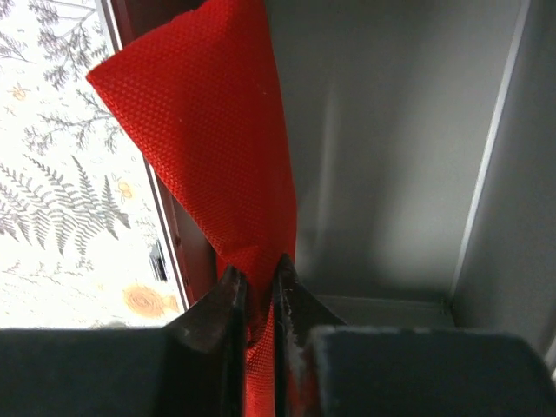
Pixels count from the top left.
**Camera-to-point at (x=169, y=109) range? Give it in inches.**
3.6 inches

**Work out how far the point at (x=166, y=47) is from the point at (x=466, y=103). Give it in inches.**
7.2 inches

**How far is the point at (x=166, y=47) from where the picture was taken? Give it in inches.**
3.7 inches

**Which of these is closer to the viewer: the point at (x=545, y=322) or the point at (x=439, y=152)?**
the point at (x=545, y=322)

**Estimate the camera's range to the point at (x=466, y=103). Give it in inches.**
8.5 inches

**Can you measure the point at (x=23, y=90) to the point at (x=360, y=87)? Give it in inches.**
8.9 inches

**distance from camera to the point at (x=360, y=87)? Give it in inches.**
8.6 inches

